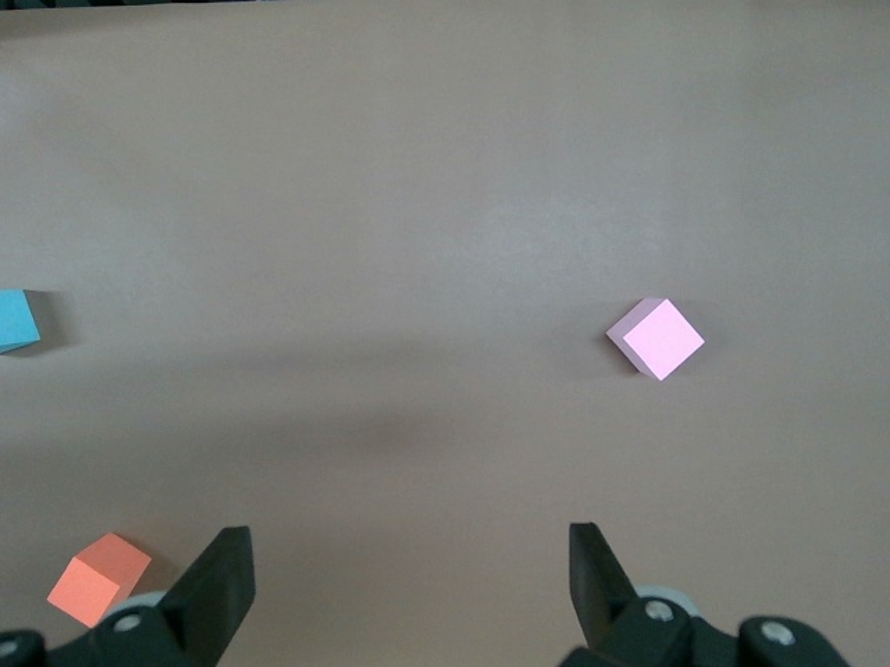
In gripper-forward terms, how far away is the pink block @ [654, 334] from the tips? 37.4 centimeters
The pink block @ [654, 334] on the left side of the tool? No
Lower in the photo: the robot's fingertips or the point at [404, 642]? The point at [404, 642]
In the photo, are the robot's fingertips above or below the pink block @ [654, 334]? Below
